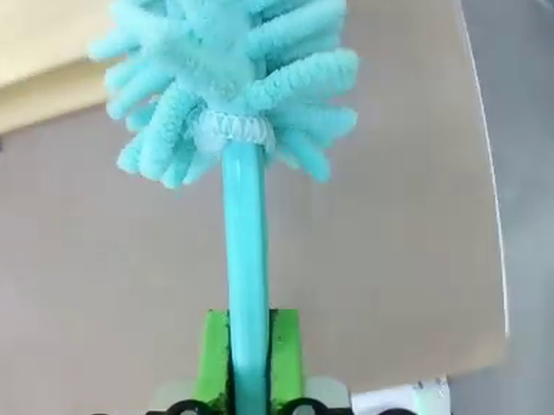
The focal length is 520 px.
Of pixel [79, 56] and pixel [378, 298], the one farther from the camera is pixel [378, 298].
The camera sees pixel [120, 245] at a depth of 24.5 inches.
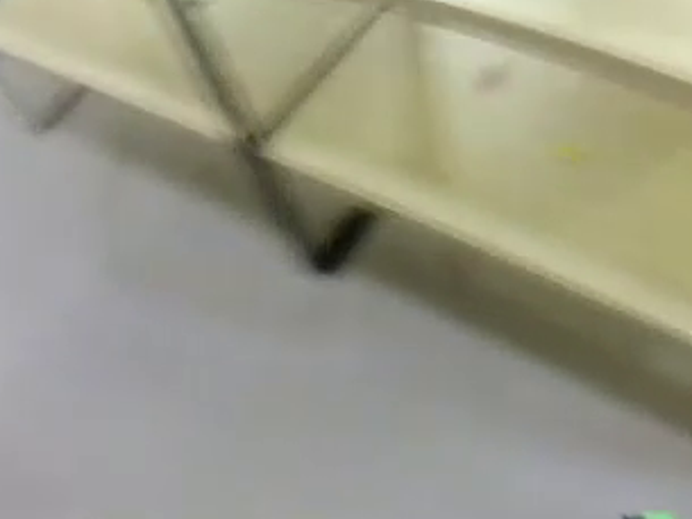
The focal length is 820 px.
Of pixel [507, 75] and pixel [257, 309], the one farther from the camera is pixel [257, 309].
The camera sees pixel [55, 234] at a depth of 31.2 inches.
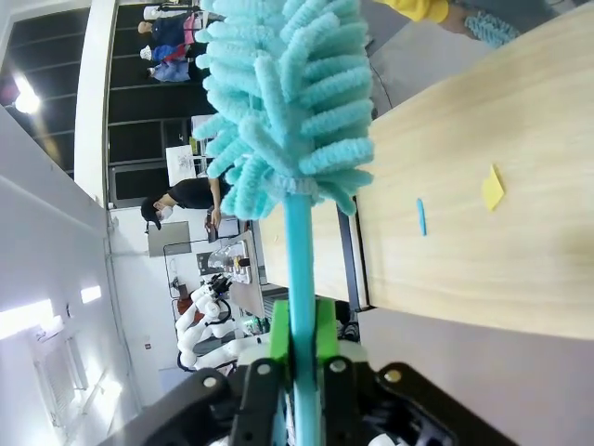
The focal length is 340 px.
Of pixel [146, 293] and pixel [33, 73], the one farther from the camera is pixel [146, 293].
The camera sees pixel [146, 128] at a depth of 188.8 inches.
